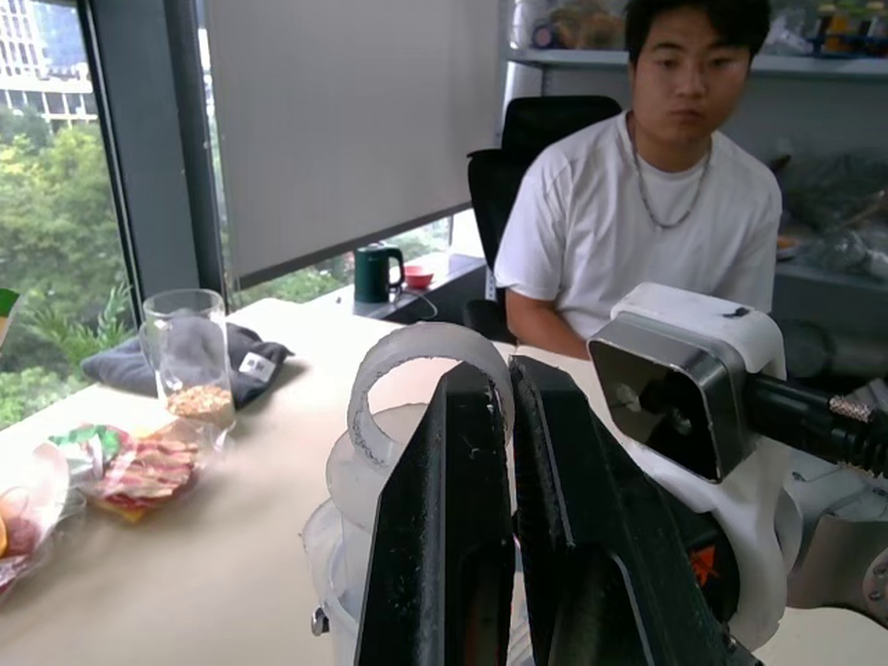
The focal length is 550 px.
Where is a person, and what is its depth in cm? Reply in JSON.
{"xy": [652, 210], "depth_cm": 91.3}
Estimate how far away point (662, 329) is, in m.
0.138
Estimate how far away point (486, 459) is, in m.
0.070
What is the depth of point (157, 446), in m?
0.387
